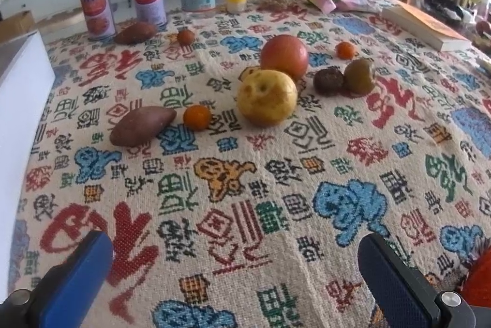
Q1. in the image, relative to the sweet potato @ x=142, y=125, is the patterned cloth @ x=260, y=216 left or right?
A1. right

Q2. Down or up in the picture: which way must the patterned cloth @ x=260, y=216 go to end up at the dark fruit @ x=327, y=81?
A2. up

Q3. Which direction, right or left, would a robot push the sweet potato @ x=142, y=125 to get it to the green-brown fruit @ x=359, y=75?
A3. right

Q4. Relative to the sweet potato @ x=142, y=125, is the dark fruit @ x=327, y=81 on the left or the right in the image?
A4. right

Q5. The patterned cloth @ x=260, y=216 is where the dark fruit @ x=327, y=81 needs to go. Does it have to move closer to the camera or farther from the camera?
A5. closer

